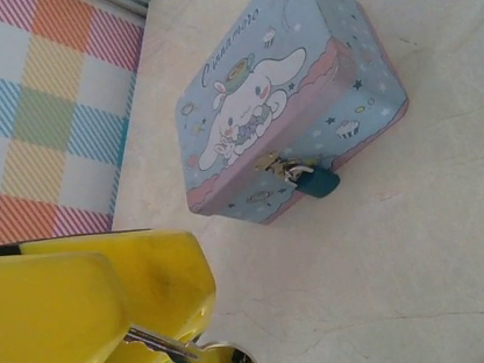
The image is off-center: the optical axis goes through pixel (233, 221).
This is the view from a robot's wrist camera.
**In cm, what is the displacement from the camera's optical center to the padlock? Use the axes x right, y down, z forward.**
6.1, -2.9, 34.2

